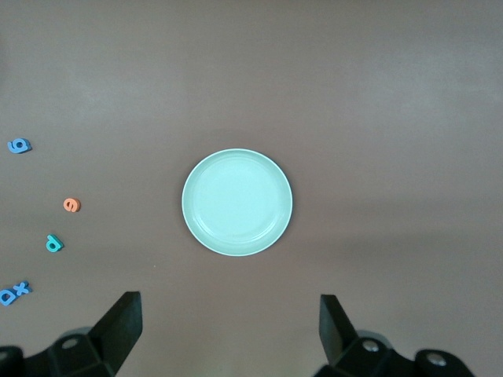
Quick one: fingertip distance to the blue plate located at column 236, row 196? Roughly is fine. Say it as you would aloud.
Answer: forty-one centimetres
